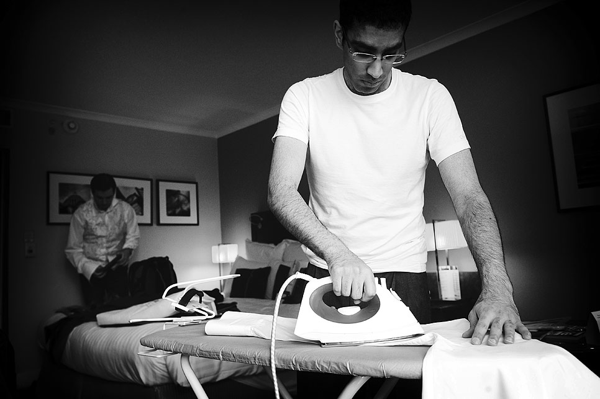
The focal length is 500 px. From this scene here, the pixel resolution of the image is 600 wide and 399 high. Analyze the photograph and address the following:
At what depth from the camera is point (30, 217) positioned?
4621 millimetres

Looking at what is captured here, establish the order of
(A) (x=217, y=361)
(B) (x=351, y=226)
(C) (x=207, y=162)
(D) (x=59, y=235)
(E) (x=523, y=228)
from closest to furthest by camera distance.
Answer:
(B) (x=351, y=226)
(A) (x=217, y=361)
(E) (x=523, y=228)
(D) (x=59, y=235)
(C) (x=207, y=162)

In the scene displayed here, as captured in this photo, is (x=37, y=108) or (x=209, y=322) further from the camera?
(x=37, y=108)

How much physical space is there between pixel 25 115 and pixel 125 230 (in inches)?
56.3

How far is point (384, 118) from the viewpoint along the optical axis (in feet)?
4.12

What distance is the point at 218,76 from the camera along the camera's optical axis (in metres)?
4.40

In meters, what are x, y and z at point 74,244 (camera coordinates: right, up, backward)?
(-2.10, -0.42, -4.64)

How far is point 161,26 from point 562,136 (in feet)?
8.91

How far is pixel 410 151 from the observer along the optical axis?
125cm

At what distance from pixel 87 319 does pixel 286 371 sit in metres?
1.43

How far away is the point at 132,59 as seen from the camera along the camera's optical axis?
396cm

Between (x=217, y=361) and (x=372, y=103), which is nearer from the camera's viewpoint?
(x=372, y=103)

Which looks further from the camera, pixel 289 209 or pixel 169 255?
pixel 169 255

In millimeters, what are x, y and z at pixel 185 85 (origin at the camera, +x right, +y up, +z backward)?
(-1056, 1047, -4594)

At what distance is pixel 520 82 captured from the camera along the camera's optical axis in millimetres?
3232

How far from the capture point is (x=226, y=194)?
6.05 meters

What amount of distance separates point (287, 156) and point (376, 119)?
251mm

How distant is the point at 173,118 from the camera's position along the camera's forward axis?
18.2ft

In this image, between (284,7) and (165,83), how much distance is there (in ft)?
5.54

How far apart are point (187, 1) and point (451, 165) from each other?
251 centimetres

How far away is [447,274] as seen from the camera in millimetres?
3291

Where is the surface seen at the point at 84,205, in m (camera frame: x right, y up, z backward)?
(-2.05, -0.05, -4.74)

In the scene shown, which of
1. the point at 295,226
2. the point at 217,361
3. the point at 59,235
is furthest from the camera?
the point at 59,235
